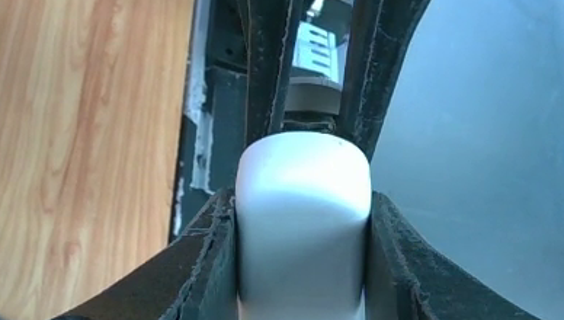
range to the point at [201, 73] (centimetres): 46.9
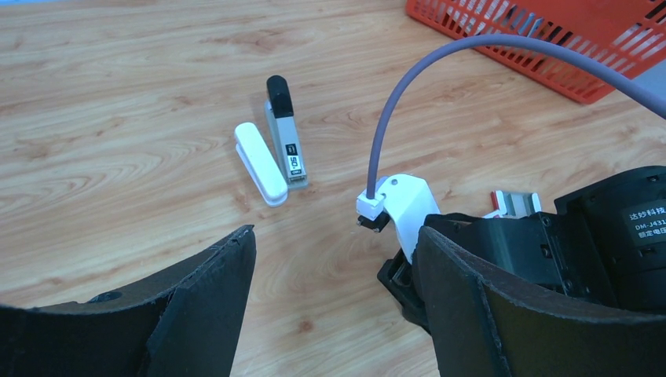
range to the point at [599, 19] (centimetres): 48.2
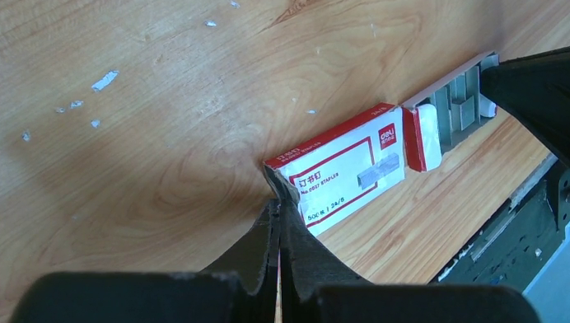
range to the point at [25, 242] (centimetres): 10.7
